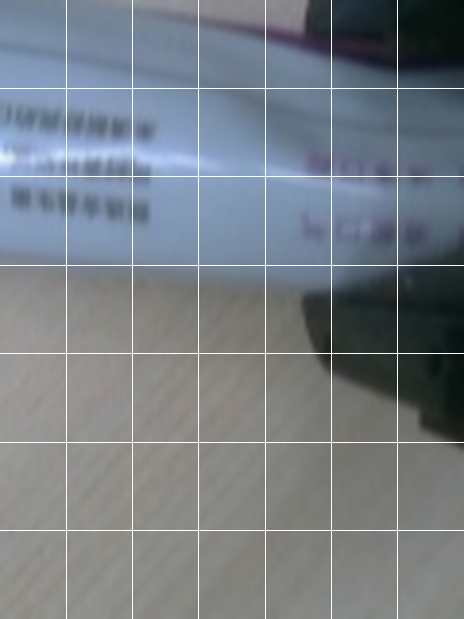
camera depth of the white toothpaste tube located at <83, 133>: 78 millimeters
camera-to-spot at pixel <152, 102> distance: 78 millimeters
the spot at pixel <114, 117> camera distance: 78 millimeters
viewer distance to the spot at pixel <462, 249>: 81 millimeters
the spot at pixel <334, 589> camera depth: 127 millimeters
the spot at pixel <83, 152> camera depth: 78 millimeters
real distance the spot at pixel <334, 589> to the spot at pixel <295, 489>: 16 millimeters
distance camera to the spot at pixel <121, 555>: 128 millimeters
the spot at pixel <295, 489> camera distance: 126 millimeters
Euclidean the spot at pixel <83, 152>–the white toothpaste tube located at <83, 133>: 2 millimeters
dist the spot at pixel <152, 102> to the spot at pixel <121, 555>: 75 millimeters
